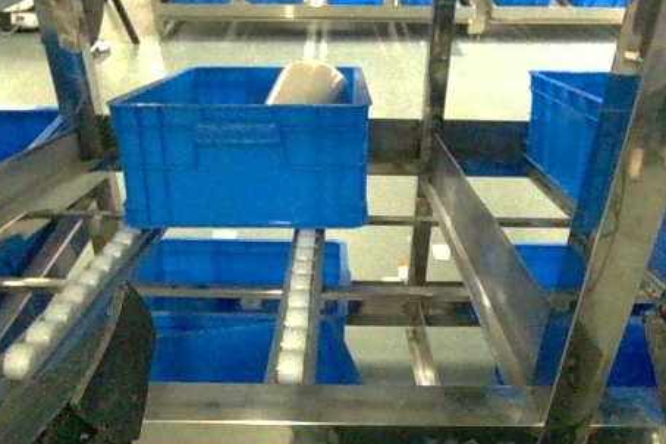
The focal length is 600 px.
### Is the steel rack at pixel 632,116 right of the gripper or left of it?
right

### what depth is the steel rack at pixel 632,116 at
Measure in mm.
325

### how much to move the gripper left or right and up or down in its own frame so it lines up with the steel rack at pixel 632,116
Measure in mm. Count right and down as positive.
(146, 60)

